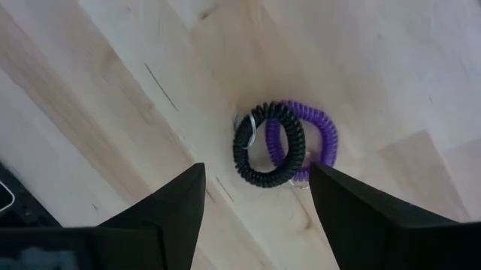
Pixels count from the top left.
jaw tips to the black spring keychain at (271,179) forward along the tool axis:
4.1 centimetres
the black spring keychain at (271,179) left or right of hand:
right
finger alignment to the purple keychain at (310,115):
right 3.2 centimetres and up 1.5 centimetres
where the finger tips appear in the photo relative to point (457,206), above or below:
above
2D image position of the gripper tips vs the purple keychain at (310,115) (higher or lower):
lower
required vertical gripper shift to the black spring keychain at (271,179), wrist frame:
down 2.6 centimetres
